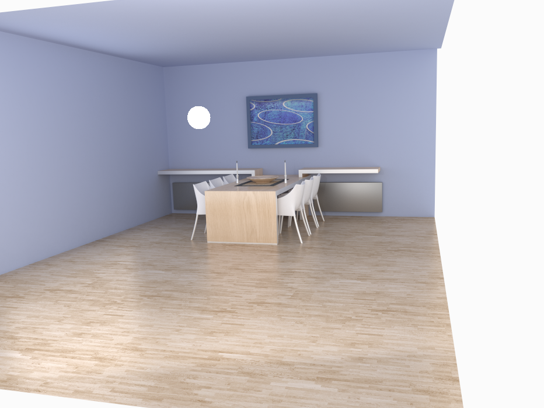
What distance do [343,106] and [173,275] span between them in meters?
4.54

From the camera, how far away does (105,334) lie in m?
4.01

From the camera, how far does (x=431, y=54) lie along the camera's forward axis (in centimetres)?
819

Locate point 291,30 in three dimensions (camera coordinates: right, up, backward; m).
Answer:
(0.24, 2.09, -6.24)

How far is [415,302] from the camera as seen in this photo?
449cm

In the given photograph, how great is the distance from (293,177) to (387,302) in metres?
4.29

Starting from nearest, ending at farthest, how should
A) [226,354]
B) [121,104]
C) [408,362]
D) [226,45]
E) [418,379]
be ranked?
[418,379] → [408,362] → [226,354] → [226,45] → [121,104]

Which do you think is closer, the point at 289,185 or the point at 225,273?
the point at 225,273

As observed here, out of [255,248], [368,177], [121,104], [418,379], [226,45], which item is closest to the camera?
[418,379]

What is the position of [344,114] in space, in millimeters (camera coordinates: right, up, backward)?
(1222, 1501, -8693)

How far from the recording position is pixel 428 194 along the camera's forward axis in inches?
335

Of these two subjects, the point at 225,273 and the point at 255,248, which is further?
the point at 255,248

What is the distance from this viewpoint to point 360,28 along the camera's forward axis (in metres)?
6.29

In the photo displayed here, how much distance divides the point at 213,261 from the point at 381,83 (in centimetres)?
431

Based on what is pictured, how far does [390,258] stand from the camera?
19.7 ft

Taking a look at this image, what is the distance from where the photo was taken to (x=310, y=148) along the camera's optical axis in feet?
29.3

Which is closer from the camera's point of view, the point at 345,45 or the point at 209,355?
the point at 209,355

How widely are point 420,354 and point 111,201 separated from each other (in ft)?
18.8

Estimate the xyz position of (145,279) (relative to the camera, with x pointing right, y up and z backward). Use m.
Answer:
(-1.34, -0.79, -5.47)

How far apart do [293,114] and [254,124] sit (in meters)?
0.72

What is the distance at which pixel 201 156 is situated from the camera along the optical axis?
951cm

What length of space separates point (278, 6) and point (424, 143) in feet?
14.0

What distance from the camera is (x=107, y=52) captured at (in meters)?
7.53
